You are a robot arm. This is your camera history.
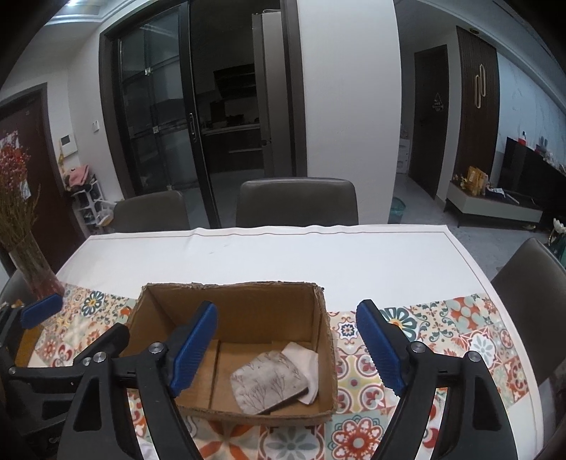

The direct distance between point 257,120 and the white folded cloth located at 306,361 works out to 3.59 m.
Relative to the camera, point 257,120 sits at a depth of 3.10 m.
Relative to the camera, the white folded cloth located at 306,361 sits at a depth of 0.29 m.
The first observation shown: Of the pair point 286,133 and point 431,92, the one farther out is point 431,92.
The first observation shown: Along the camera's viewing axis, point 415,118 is 2.59 m out.
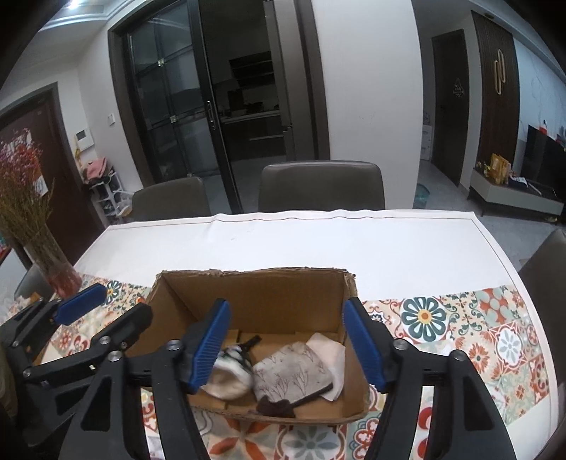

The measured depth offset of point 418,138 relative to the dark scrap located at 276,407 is 0.85 m.
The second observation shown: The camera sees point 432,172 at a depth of 2.54 m.
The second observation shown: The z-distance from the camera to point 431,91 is 2.19 m.
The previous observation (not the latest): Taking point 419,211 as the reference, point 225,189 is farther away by 0.68 m.
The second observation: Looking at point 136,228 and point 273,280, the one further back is point 136,228.
